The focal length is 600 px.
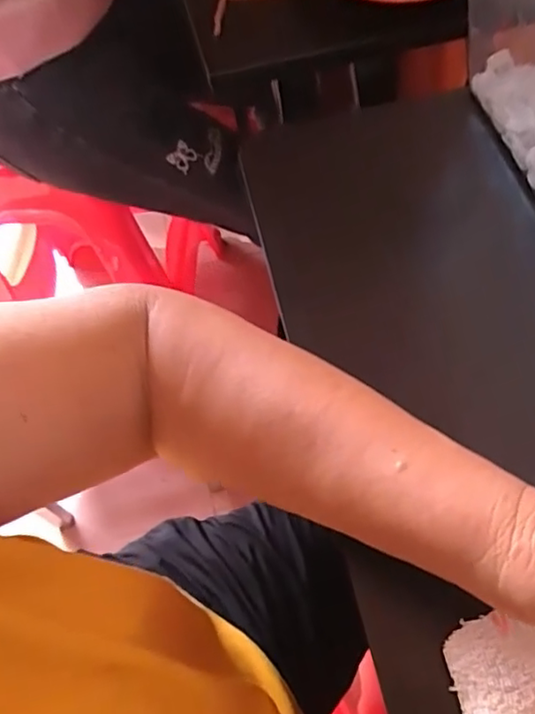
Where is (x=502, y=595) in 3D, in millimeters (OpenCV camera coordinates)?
(87, 89, 201)

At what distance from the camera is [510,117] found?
43.9 cm

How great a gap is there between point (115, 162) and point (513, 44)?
52.9cm

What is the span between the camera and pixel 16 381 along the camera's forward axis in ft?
0.82

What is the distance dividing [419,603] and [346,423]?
0.34 m

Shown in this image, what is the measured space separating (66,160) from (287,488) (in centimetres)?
73.7

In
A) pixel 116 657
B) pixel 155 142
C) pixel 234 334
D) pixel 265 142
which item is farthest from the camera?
pixel 155 142

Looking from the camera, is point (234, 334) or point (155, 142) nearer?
point (234, 334)

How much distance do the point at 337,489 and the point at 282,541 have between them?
11.80 inches

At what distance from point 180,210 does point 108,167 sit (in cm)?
10.9

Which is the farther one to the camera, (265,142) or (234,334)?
(265,142)

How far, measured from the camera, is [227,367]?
281mm

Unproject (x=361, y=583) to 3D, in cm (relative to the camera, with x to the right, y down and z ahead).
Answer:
(9.0, 21.3, 52.5)

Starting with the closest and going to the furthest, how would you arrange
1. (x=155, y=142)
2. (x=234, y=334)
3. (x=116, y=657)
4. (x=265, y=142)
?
(x=116, y=657), (x=234, y=334), (x=265, y=142), (x=155, y=142)

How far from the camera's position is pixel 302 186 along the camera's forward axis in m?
0.51

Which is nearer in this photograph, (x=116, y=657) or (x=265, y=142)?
(x=116, y=657)

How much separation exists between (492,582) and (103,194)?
32.77 inches

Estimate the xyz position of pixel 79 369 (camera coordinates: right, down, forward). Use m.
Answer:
(-0.074, 0.010, 0.271)

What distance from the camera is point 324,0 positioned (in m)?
0.57

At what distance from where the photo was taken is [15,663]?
200mm

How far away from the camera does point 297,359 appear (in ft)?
0.93

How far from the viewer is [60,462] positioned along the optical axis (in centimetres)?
26.9

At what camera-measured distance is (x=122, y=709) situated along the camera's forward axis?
0.716 feet
